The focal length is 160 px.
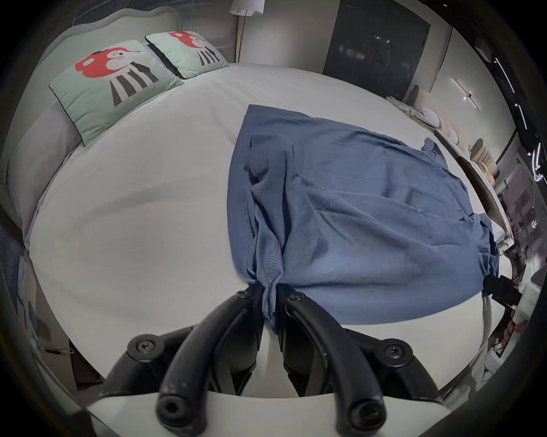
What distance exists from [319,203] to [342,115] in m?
0.274

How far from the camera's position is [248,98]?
0.296m

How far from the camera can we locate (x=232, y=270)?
0.136 meters

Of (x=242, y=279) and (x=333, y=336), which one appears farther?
(x=242, y=279)

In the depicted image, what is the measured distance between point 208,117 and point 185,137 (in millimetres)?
66

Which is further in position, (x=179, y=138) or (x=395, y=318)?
(x=179, y=138)

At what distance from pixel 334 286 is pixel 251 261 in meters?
0.086

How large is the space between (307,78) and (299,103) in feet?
1.662

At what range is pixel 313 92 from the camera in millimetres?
392

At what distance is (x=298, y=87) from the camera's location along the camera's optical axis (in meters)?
0.405

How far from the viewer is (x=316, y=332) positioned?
0.199 ft

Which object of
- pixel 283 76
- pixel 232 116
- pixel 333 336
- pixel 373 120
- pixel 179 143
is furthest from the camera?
pixel 283 76

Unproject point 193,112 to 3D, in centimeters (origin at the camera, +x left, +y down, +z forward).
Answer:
(15.4, -20.3, 24.2)

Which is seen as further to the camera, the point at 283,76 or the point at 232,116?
the point at 283,76

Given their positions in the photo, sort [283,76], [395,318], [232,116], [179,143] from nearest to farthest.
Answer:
[395,318], [179,143], [232,116], [283,76]

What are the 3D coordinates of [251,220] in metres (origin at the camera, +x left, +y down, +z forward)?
(0.022, 0.002, 0.158)

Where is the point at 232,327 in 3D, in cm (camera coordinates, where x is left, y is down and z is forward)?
(2.0, 5.4, 6.6)

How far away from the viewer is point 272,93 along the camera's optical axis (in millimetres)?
334

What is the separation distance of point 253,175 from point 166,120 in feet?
0.743

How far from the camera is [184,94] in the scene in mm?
318

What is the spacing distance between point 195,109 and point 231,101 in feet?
0.264

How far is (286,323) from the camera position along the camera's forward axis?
8.0cm

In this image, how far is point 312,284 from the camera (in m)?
0.143
